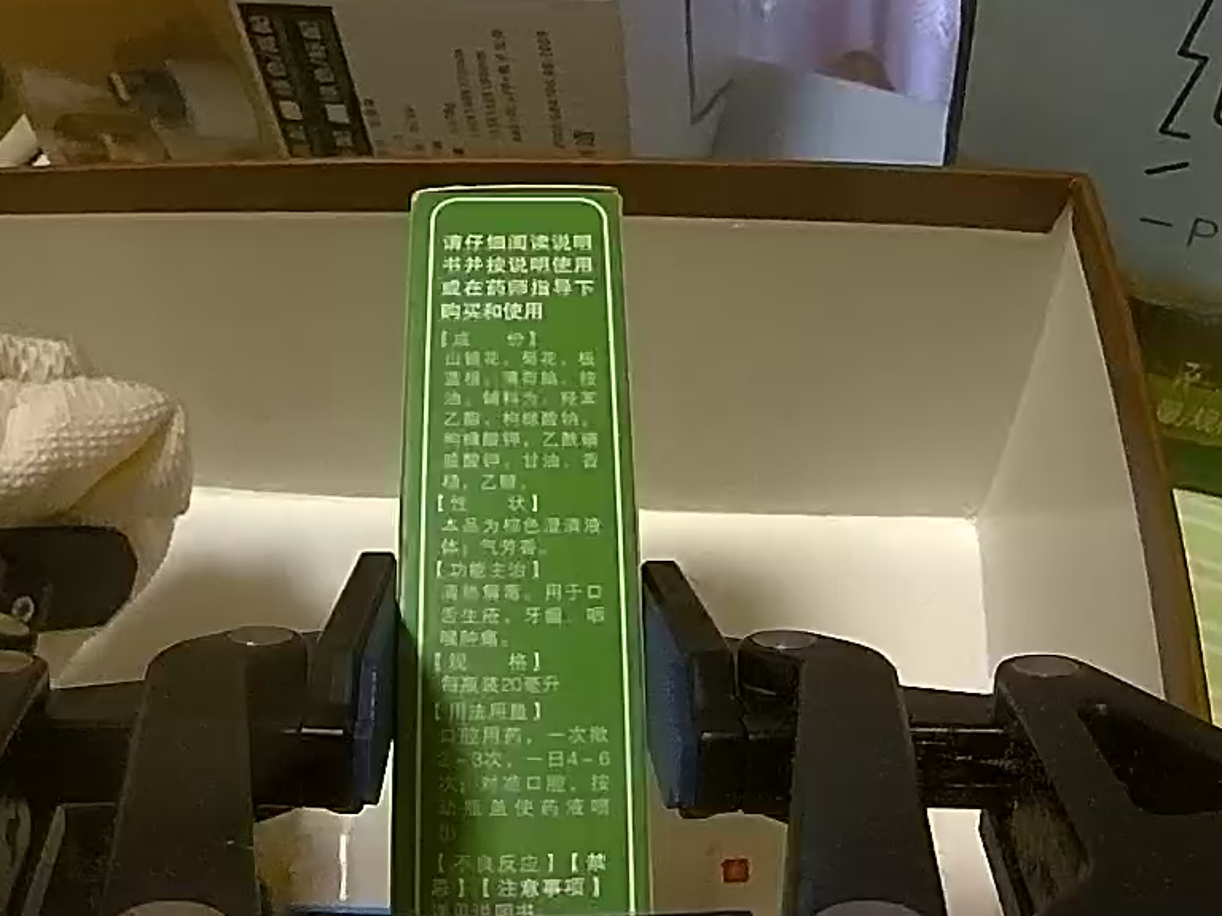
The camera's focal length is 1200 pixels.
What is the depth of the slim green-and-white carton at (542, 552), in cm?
13.4
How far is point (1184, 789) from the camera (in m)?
0.071
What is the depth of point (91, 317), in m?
0.267
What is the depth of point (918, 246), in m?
0.213
